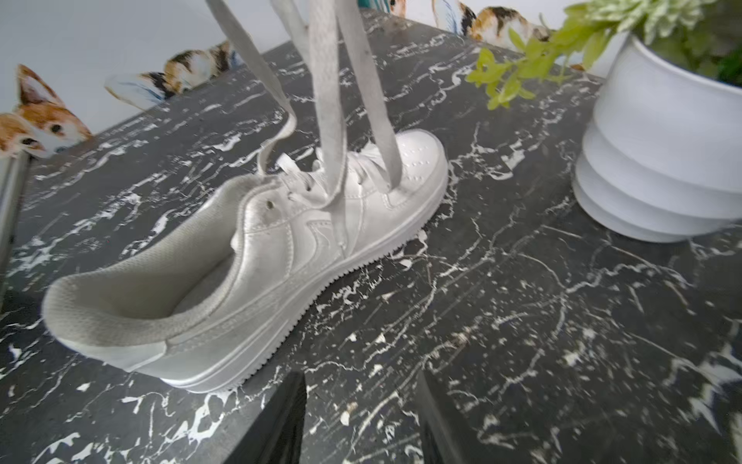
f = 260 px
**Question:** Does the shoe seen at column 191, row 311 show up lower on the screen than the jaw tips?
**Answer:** no

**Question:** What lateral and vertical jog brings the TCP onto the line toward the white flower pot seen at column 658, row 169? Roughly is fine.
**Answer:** 18 centimeters to the right, then 5 centimeters up

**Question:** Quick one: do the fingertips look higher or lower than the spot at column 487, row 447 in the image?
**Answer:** higher

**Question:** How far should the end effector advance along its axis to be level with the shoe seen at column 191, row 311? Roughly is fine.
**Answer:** 4 centimeters

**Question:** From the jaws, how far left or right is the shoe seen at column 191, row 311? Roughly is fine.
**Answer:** 9 centimeters to the left

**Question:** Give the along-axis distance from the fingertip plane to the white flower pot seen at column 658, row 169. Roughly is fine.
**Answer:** 10 centimeters

